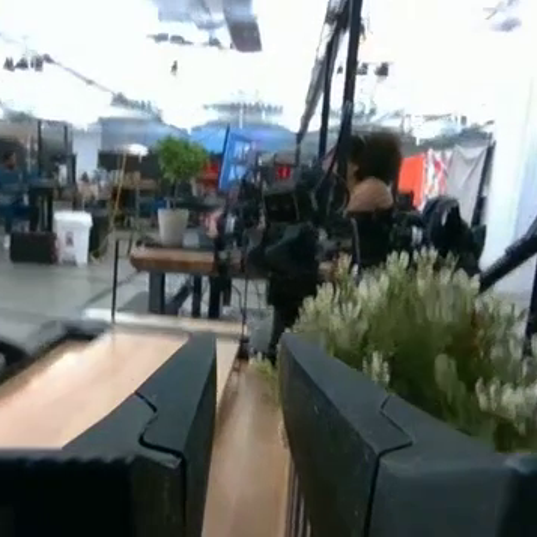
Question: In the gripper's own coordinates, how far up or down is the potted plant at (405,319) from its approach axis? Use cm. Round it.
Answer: 6 centimetres down

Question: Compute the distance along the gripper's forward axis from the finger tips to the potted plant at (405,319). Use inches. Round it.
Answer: ~5 inches

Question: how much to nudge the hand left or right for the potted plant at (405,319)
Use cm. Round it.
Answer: 9 centimetres to the right

